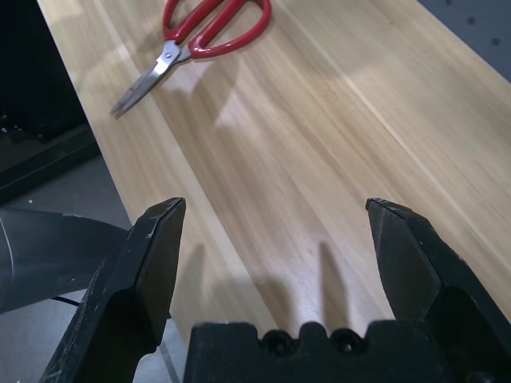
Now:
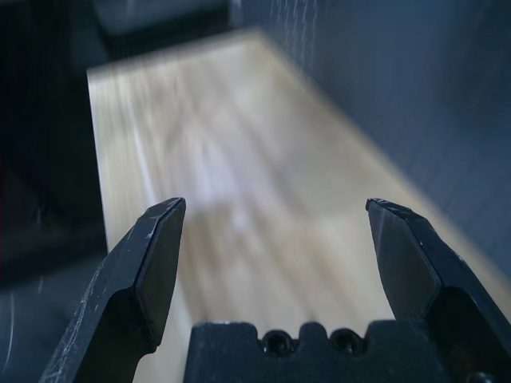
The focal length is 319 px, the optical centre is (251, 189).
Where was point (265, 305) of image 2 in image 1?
[294, 179]
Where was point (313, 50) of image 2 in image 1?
out of view
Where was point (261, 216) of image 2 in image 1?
[273, 83]
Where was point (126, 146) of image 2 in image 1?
[88, 17]
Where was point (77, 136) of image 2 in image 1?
[22, 31]
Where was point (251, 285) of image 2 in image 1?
[274, 160]
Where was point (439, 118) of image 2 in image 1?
out of view
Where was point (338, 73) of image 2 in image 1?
out of view
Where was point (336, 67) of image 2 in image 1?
out of view
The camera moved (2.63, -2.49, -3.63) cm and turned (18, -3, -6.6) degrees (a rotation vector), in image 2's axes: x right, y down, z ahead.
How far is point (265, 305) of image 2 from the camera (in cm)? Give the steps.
In image 1: (294, 179)
Lens distortion: small
Without the rotation = (294, 179) rotated by (-18, 3, 6.6) degrees = (308, 288)
Shift in x = 308 - 265 = 43 px
Pixels from centre = 308 - 251 = 57 px
Depth = (focal length · move right - pixels from centre · move ahead) / shift = (319 · 2.63 - 57 · (-3.63)) / 43 = (838.97 - (-206.91)) / 43 = 1045.88 / 43 = 24.3 cm
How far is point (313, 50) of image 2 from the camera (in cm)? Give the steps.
In image 1: out of view, so can't triangulate
Depth ≈ 39.8 cm
